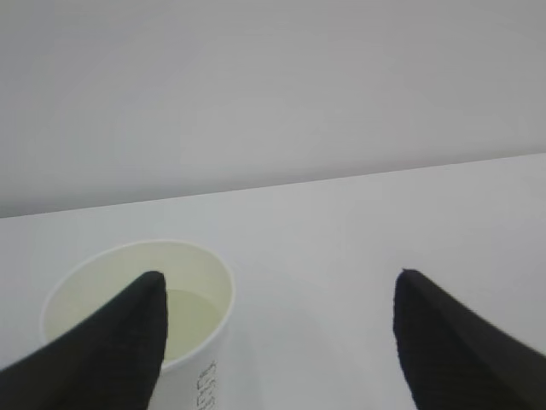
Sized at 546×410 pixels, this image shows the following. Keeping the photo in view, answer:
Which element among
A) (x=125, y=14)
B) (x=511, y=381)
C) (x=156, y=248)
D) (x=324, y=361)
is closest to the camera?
(x=511, y=381)

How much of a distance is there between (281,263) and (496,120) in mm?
381

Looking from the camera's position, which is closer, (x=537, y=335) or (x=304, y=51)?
(x=537, y=335)

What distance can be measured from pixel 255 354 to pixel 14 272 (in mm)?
233

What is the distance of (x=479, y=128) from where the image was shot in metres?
0.57

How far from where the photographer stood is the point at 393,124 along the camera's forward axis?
533 mm

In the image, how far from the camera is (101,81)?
0.42 metres

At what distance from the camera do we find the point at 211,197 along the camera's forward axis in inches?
19.25

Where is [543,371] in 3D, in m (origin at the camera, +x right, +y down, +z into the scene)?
(0.045, 0.030, 0.070)

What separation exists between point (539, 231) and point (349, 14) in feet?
0.98

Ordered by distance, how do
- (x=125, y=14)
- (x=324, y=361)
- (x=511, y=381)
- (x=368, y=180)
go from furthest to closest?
(x=368, y=180) → (x=125, y=14) → (x=324, y=361) → (x=511, y=381)

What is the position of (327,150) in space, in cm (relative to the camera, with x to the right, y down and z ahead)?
(6.9, -5.1, 53.2)

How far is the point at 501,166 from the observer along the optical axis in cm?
56.3

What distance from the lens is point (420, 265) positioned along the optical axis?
38.7cm

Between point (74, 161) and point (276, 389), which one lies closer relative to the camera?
point (276, 389)

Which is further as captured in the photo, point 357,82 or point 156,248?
point 357,82

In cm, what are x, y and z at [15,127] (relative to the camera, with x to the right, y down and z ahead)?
(-25.8, -6.4, 42.5)

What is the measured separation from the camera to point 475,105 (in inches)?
21.58

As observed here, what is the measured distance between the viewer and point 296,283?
1.198 ft

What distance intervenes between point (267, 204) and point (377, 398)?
24.8 centimetres

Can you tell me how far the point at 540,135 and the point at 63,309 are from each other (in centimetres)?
64.1

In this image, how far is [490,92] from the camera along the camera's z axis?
0.54 metres

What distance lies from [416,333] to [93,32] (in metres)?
0.40
